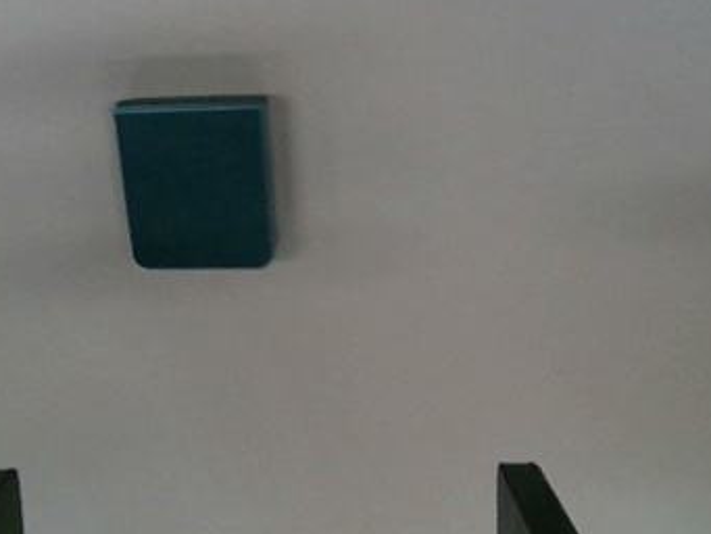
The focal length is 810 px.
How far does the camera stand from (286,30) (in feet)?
1.17

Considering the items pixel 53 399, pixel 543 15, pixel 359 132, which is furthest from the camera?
pixel 53 399

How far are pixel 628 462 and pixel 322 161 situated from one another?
9.01 inches

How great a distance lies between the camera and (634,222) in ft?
1.27

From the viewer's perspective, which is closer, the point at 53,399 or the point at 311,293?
the point at 311,293

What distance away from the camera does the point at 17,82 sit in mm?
374

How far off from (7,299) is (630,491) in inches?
13.75

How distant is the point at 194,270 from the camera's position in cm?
41.2

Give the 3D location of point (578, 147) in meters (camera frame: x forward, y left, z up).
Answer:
(0.373, -0.102, 0.056)

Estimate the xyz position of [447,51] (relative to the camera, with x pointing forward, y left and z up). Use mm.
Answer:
(358, -41, 97)

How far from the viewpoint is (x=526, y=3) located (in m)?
0.35

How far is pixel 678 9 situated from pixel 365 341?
21.5 cm

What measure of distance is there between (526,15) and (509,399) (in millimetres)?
197

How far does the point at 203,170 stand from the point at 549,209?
0.16 m

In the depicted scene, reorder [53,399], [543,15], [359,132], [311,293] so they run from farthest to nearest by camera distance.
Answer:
[53,399] → [311,293] → [359,132] → [543,15]

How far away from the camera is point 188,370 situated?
0.44 metres

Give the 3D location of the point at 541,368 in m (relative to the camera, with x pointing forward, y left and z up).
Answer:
(0.423, -0.094, -0.051)

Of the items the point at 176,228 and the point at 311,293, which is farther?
the point at 311,293

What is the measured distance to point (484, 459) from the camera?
17.72 inches

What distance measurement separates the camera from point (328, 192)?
1.280 ft

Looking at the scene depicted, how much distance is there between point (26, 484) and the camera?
478mm

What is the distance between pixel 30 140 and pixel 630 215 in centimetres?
29.2
